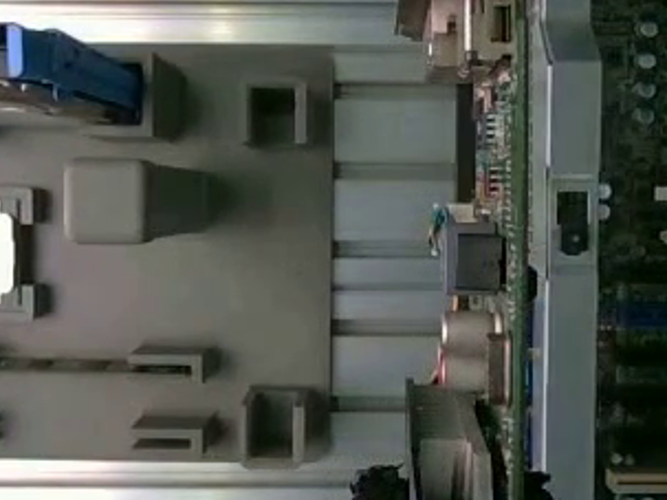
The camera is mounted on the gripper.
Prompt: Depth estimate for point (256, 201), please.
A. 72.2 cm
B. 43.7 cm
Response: B.

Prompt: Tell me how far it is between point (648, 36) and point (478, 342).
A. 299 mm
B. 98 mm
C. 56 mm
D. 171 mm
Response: A.

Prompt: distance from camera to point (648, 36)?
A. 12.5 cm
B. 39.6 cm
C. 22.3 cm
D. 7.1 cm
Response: B.

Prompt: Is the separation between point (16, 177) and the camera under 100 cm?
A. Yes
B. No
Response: A.

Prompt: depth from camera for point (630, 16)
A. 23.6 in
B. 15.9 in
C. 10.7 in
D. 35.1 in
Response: B.

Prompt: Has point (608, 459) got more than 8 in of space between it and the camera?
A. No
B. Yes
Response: B.

